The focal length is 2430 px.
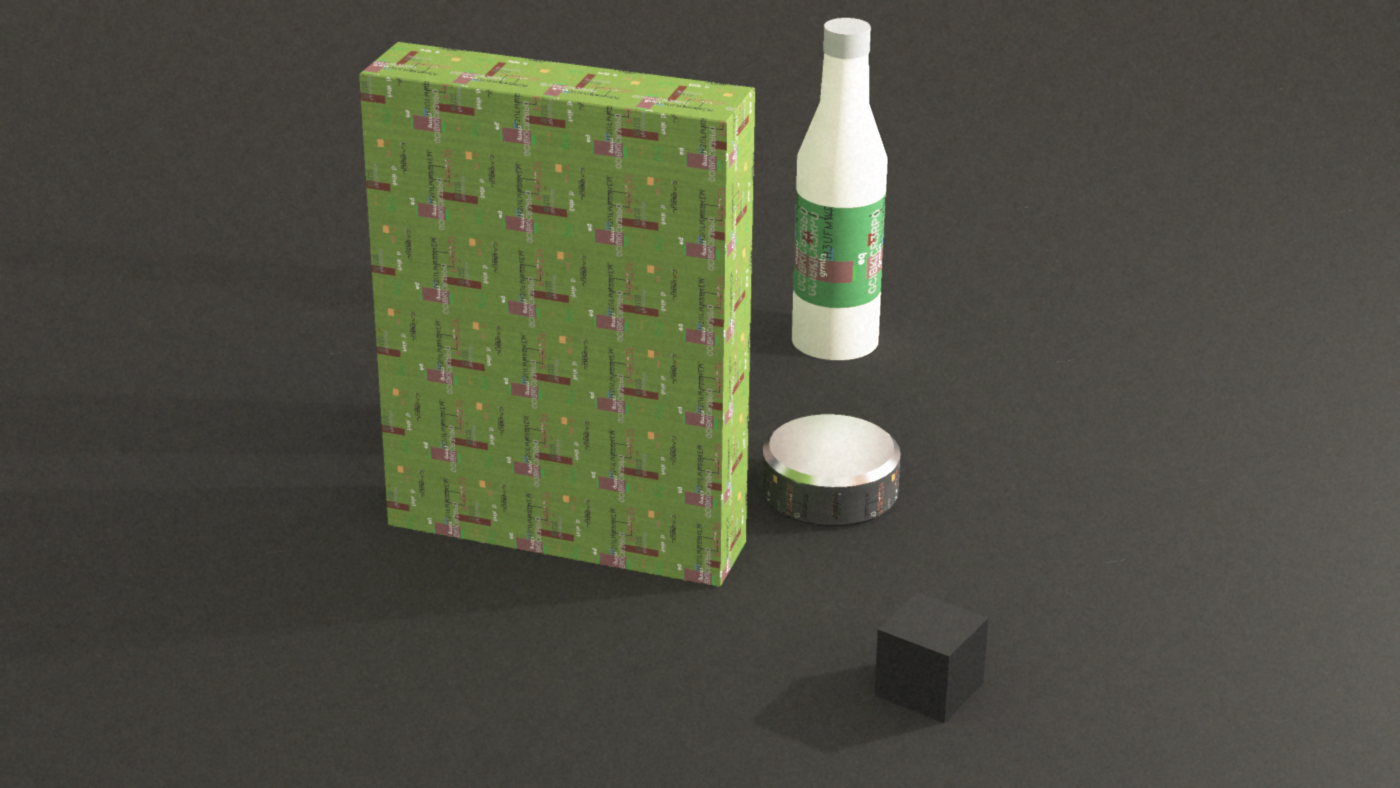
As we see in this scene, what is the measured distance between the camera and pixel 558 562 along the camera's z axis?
1.447m

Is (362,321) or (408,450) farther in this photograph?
(362,321)

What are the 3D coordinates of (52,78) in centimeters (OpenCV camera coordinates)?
(-56.1, -27.3, 210.7)

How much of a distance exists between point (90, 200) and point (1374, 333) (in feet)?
3.184

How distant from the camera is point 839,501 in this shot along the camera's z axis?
147.0 cm

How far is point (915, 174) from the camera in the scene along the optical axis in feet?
6.378

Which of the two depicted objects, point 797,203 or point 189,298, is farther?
point 189,298

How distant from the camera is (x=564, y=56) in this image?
85.13 inches

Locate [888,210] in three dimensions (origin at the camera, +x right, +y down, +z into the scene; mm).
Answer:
(146, -142, 1884)

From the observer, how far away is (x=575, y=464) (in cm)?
141.5

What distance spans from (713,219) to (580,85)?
104 mm

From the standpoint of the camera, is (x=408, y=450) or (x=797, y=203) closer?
(x=408, y=450)

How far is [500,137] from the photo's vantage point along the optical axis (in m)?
1.328

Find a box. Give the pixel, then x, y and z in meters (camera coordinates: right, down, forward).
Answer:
[562, 306], at (-0.077, -0.049, 1.367)

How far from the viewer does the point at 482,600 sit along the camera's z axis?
1411mm

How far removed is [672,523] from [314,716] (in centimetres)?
23.8

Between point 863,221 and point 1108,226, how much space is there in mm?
314

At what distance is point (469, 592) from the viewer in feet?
4.652
